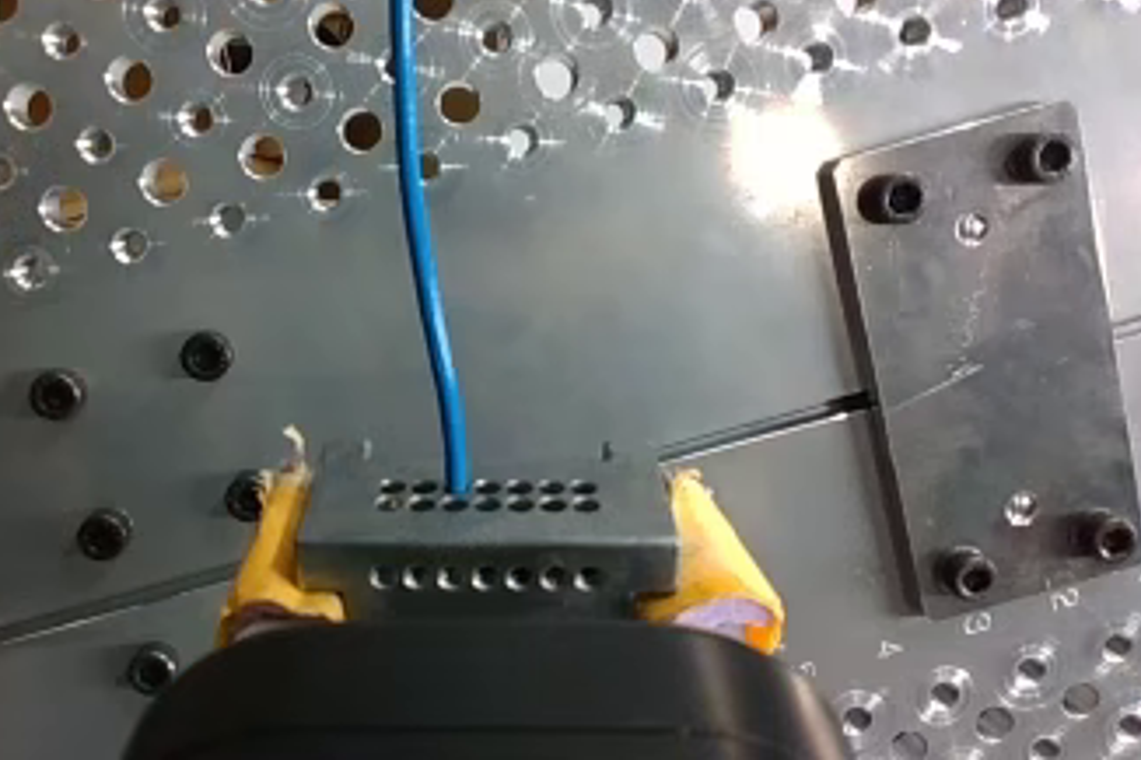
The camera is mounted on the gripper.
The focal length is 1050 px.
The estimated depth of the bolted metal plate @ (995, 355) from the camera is 21.7 cm.
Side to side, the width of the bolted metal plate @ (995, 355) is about 5.1 cm.
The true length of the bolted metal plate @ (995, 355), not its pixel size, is 10.0 cm.
